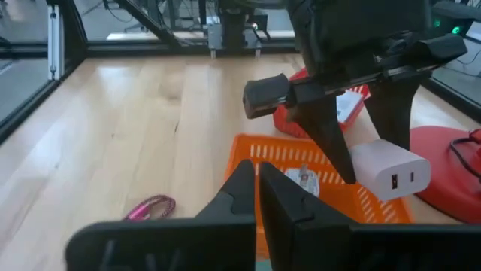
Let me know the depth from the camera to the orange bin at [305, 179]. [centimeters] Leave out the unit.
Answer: 23.3
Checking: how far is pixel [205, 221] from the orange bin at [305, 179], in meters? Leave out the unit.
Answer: 0.209
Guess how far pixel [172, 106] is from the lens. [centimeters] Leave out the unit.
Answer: 41.5
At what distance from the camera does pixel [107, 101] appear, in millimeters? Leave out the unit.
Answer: 424
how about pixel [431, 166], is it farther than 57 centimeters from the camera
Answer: No.
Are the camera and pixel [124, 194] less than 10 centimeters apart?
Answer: No.
